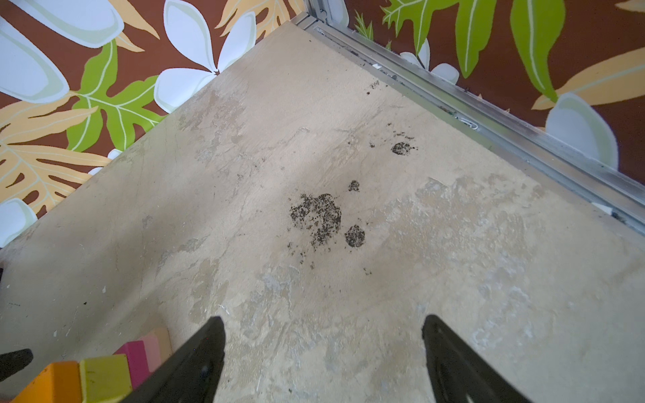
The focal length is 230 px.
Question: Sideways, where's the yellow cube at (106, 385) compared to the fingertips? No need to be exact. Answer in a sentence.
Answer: The horizontal offset in the image from the tool tip to the yellow cube at (106, 385) is 15 centimeters to the left.

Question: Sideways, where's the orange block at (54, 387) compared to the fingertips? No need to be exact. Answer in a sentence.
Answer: The horizontal offset in the image from the tool tip to the orange block at (54, 387) is 16 centimeters to the left.

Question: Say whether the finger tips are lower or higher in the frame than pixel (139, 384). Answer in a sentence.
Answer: The finger tips are higher in the frame.

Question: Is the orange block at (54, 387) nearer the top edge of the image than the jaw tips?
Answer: No.

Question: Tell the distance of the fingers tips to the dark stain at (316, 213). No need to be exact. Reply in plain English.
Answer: Distance from the fingertips to the dark stain at (316, 213): 14 centimeters.

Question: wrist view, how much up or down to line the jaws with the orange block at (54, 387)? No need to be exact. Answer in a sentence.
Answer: In the tool frame, the up-or-down offset from the tool line to the orange block at (54, 387) is 7 centimeters down.

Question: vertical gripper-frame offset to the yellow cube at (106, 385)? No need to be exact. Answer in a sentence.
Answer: On the wrist cam picture, the yellow cube at (106, 385) is away from where the fingers aim, vertically, by 9 centimeters down.

